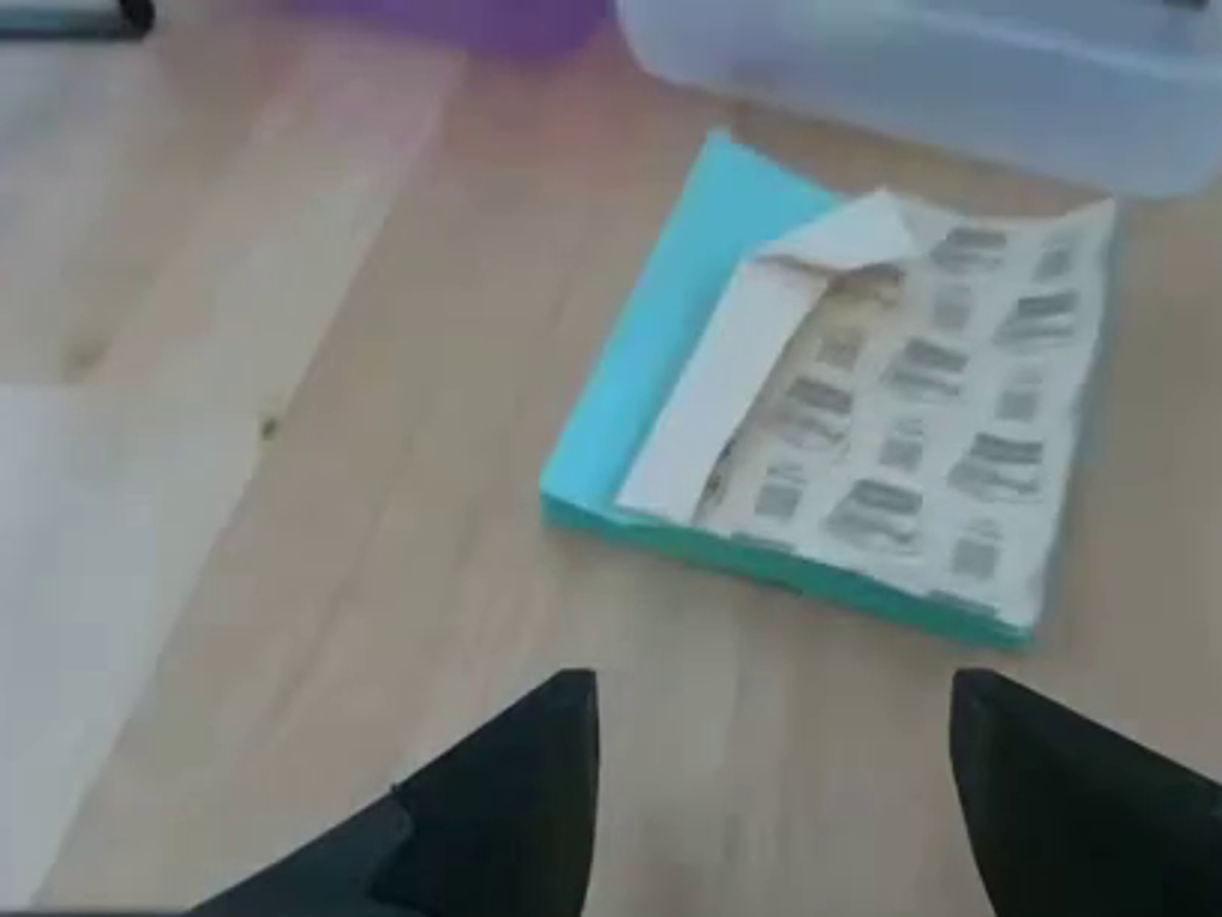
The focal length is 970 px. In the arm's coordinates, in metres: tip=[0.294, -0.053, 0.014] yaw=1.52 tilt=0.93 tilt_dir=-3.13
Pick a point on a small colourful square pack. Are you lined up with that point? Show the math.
Small colourful square pack: pixel (849, 382)
Going straight down, the gripper lands at: (783, 795)
Offset right in the picture ≈ 0.014 m
Offset up in the picture ≈ 0.066 m
Picture right, in the arm's axes = (cos(yaw), sin(yaw)) = (cos(1.52), sin(1.52)) = (0.051, 0.999)
Picture up, in the arm's axes = (-sin(yaw), cos(yaw)) = (-0.999, 0.051)
Move = offset right · picture right + offset up · picture up = 0.014 · (0.051, 0.999) + 0.066 · (-0.999, 0.051) = (-0.065, 0.017) m
New position = tip + move = (0.294, -0.053) + (-0.065, 0.017) = (0.229, -0.036) m
Distance to move = √((-0.065)² + 0.017²) = 0.067 m
Lined up (within 0.02 m)? 0.067 ≥ 0.02, so no
